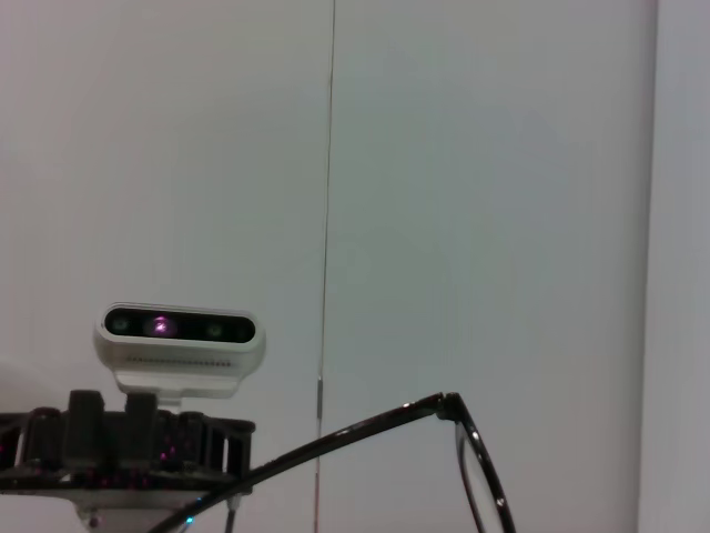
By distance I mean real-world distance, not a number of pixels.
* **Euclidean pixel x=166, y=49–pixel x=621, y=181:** 0.49 meters
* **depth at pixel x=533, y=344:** 0.71 meters
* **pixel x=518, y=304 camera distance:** 0.70 meters
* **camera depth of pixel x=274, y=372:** 0.68 meters
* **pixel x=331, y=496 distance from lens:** 0.67 meters
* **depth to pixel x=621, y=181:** 0.72 meters
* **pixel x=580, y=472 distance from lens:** 0.72 meters
